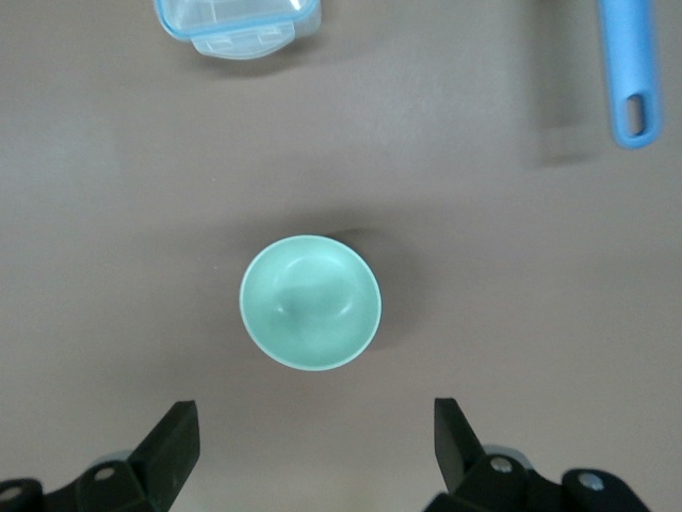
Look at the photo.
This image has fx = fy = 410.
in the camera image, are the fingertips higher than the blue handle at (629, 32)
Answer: No.
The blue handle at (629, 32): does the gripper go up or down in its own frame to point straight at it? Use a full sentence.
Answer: For pointing at the blue handle at (629, 32), the required vertical shift in the gripper frame is up.
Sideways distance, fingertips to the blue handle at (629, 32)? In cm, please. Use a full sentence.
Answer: The left/right gap between the gripper fingers and the blue handle at (629, 32) measures 20.7 cm right.
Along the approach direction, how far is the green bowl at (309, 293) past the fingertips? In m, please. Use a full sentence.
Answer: The approach-axis offset between the TCP and the green bowl at (309, 293) is 0.280 m.
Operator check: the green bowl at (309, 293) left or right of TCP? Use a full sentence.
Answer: Relative to my fingers, the green bowl at (309, 293) is on my left.
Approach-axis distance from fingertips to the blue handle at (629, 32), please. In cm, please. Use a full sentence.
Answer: For the fingertips to be even with the blue handle at (629, 32), the arm must advance 13.7 cm.
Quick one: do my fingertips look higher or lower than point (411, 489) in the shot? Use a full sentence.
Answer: In the shot, the fingertips appear higher than point (411, 489).
